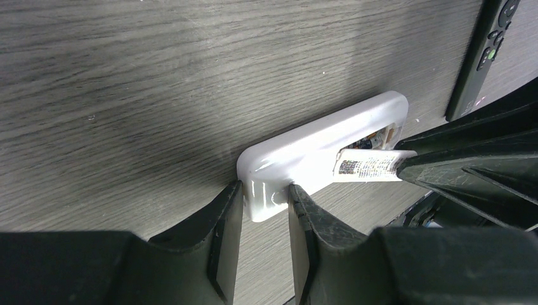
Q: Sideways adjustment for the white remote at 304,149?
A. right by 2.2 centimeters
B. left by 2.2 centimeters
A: A
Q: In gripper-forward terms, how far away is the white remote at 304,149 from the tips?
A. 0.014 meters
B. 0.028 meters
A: A
